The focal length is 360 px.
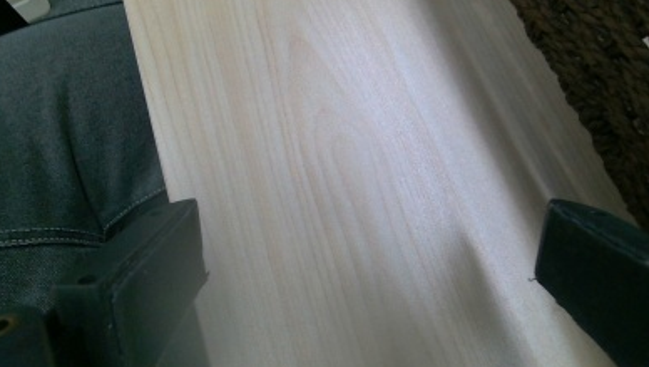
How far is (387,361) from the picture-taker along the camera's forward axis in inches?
4.94

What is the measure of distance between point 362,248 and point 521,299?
0.192 ft

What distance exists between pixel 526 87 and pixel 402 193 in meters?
0.066

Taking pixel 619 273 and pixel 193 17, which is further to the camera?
pixel 193 17

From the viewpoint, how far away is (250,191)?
14.8cm

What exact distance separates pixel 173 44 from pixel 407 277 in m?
0.146

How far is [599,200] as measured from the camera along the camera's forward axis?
0.424 feet

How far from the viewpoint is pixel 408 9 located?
0.527 ft

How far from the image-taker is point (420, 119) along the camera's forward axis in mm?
146

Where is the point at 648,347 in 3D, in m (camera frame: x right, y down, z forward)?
(0.057, 0.029, 0.062)

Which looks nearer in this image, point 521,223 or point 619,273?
point 619,273

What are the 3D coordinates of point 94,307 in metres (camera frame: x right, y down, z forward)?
(-0.035, 0.019, 0.056)

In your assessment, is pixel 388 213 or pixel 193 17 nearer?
pixel 388 213

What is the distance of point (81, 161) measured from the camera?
26.5 centimetres

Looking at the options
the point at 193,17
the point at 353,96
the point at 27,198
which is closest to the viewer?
the point at 353,96

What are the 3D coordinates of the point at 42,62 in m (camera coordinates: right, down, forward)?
(-0.202, -0.086, 0.267)

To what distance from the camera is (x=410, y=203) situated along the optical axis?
5.44 inches

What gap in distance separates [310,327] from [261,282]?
0.025 meters

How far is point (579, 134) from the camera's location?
13.6cm

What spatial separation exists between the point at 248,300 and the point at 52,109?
0.735 ft

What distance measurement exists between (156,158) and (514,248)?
25.7 cm

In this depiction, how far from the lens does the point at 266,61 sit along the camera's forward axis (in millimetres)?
163

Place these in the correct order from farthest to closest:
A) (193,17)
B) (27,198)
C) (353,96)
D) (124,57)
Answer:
(124,57) > (27,198) > (193,17) > (353,96)
